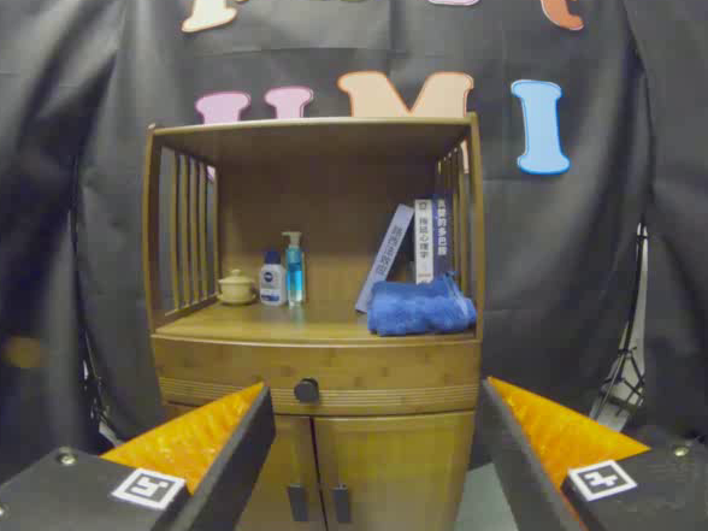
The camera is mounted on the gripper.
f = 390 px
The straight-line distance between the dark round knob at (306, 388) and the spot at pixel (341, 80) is 81.9 centimetres.
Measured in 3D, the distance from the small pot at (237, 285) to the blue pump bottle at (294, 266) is 13.9 centimetres.
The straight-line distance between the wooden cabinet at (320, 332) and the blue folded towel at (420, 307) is 17.2 centimetres.
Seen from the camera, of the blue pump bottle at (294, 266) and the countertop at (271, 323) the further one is the blue pump bottle.
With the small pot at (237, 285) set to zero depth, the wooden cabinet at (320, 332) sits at -21.5 centimetres.
